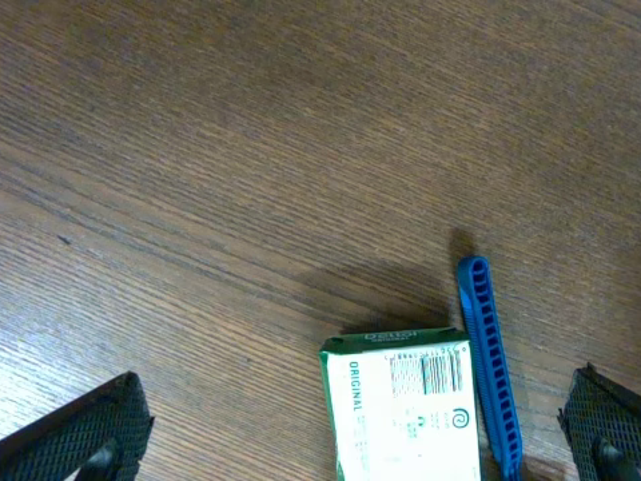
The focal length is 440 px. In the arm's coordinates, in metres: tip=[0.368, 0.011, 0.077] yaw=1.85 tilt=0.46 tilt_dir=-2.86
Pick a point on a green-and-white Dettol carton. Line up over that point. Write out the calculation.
Green-and-white Dettol carton: at (399, 388)
Where the gripper would land: (358, 321)
Error right in the image ≈ 0.015 m
Error up in the image ≈ -0.019 m
Image right, in the arm's axes = (cos(yaw), sin(yaw)) = (cos(1.85), sin(1.85)) = (-0.276, 0.961)
Image up, in the arm's axes = (-sin(yaw), cos(yaw)) = (-0.961, -0.276)
Move = error right * image right + error up * image up = 0.015 * (-0.276, 0.961) + (-0.019) * (-0.961, -0.276) = (0.014, 0.020) m
New position = tip + move = (0.368, 0.011) + (0.014, 0.020) = (0.382, 0.031) m
Length of the move = sqrt(0.014^2 + 0.020^2) = 0.024 m
Already lined up (within 0.02 m)? 0.024 >= 0.02, so no
